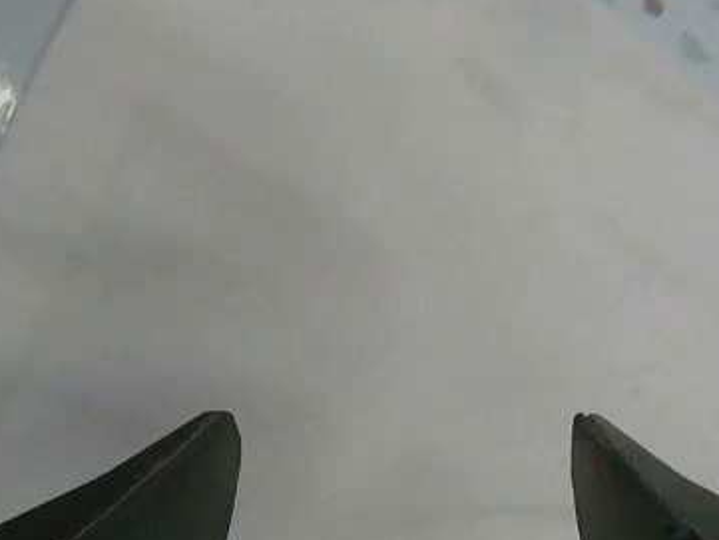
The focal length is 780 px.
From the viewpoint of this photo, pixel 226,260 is 8.5 inches away.
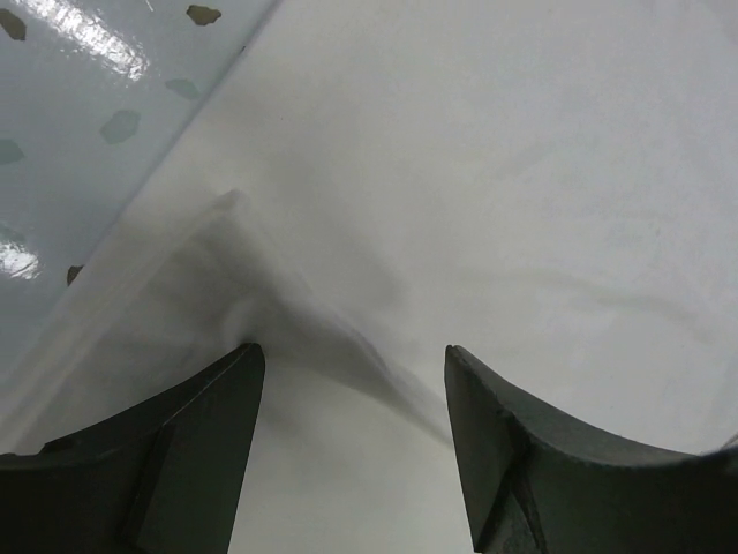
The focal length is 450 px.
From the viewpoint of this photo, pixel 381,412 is 7.1 inches away.
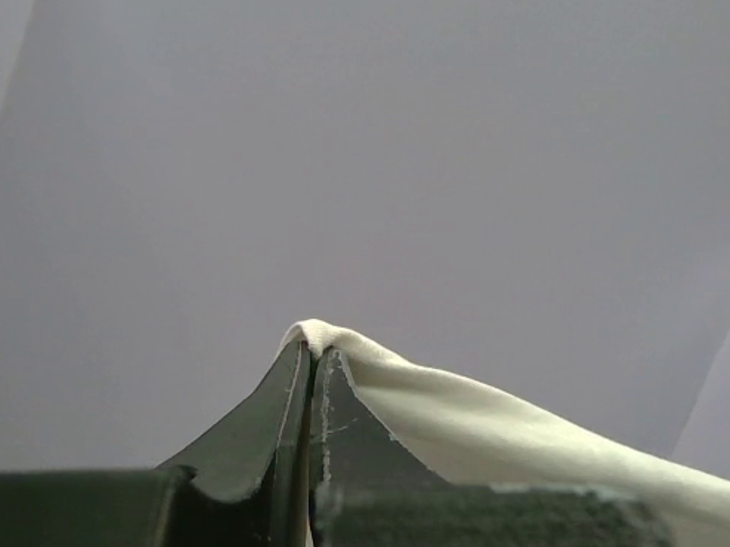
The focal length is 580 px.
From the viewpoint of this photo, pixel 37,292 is 27.9 inches away.
